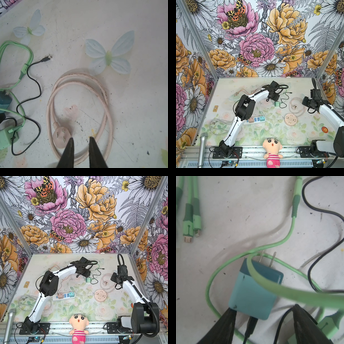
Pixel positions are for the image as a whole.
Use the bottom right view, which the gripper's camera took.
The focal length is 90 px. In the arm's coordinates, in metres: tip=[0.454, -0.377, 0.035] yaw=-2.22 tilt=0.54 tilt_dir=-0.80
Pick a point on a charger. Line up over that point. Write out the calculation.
Charger: pixel (254, 292)
Going straight down, the gripper lands at: (264, 311)
Error right in the picture ≈ -0.009 m
Error up in the picture ≈ 0.021 m
Picture right, in the arm's axes = (cos(yaw), sin(yaw)) = (cos(-2.22), sin(-2.22)) = (-0.605, -0.797)
Picture up, in the arm's axes = (-sin(yaw), cos(yaw)) = (0.797, -0.605)
Move = error right · picture right + error up · picture up = -0.009 · (-0.605, -0.797) + 0.021 · (0.797, -0.605) = (0.022, -0.006) m
Goal = tip + move = (0.454, -0.377) + (0.022, -0.006) = (0.476, -0.383) m
Distance to move = √(0.022² + (-0.006)²) = 0.023 m
Lined up already (within 0.02 m)? 0.023 ≥ 0.02, so no
